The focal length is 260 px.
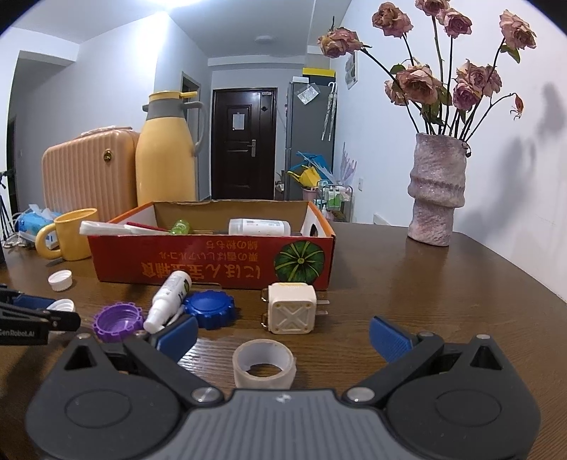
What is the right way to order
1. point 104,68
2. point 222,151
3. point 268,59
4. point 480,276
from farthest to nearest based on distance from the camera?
point 222,151
point 268,59
point 104,68
point 480,276

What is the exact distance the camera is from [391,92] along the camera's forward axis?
0.487 m

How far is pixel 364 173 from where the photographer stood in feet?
5.690

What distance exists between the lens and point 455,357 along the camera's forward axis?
72 mm

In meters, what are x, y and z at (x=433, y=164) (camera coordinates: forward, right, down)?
(0.458, 0.307, -0.187)

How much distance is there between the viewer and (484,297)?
1.014 ft

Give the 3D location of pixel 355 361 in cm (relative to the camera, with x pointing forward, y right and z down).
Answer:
(21.2, 6.2, 9.3)

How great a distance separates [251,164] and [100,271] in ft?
14.899

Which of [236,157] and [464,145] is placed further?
[236,157]

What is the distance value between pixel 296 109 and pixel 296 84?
0.331 metres

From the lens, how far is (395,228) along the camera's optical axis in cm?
63.2

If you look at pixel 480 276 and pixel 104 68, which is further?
pixel 104 68

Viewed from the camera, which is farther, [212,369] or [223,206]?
[223,206]

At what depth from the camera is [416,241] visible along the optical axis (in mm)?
542

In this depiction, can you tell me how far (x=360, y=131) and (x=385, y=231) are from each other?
4.976 feet

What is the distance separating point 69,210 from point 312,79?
3042 millimetres

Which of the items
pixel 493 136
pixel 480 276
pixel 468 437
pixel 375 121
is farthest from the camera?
pixel 375 121

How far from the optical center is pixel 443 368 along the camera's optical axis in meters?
0.074

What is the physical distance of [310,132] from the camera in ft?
9.191

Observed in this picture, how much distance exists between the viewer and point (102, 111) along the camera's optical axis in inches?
85.54

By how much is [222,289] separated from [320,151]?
289.2 centimetres

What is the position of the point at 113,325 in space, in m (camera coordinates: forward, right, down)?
(0.218, -0.171, 0.070)

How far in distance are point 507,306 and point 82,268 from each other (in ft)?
2.225
